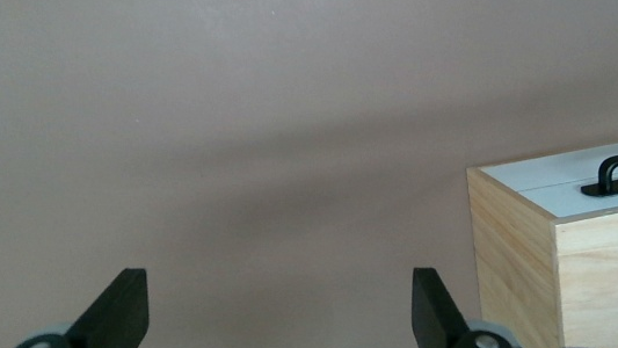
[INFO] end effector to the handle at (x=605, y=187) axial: 29.1 centimeters
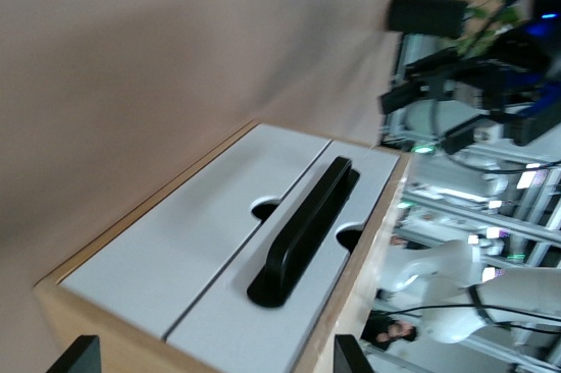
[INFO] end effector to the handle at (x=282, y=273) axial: 11.4 centimeters
